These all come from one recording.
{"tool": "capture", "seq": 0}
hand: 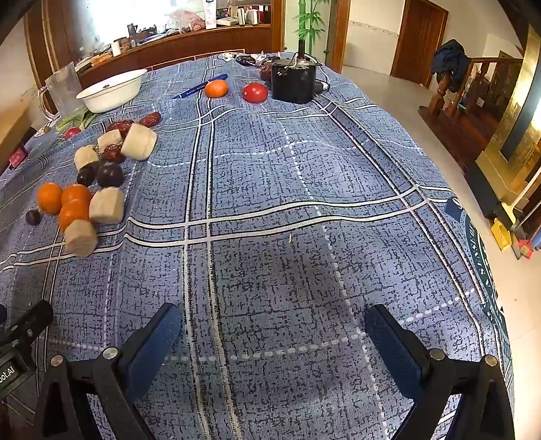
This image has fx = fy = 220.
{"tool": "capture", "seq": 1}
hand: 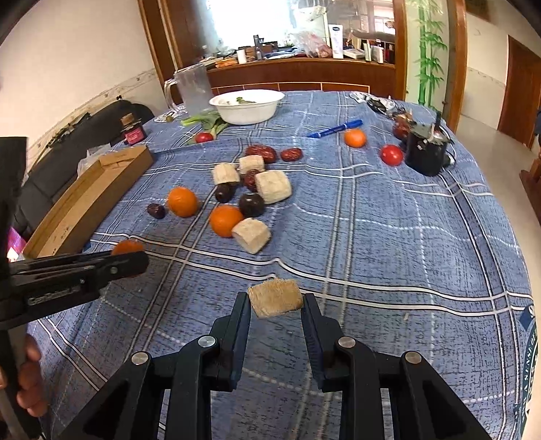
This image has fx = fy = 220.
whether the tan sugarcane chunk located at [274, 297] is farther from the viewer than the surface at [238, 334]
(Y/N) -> Y
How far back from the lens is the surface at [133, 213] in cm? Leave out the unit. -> 27.4
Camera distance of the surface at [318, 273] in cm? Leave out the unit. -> 17.5
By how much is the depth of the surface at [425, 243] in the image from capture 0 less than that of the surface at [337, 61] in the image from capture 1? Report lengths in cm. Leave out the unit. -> 59.6
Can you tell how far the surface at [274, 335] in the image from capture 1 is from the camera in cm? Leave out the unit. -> 14.2
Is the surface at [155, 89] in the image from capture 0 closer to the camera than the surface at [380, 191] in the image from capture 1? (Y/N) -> N
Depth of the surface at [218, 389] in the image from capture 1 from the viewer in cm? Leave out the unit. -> 5.7
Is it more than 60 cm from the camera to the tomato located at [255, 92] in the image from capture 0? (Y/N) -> N
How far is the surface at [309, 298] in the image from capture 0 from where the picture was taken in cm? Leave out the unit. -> 11.2
